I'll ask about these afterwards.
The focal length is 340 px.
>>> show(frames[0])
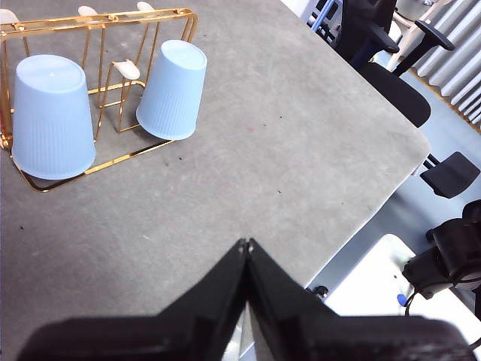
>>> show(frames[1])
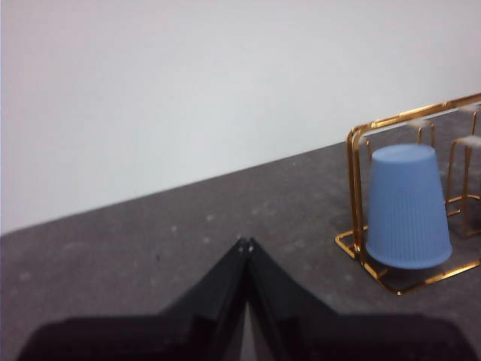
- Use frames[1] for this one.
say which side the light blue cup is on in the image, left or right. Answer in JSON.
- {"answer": "right"}
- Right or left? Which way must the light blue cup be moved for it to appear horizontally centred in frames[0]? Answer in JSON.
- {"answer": "right"}
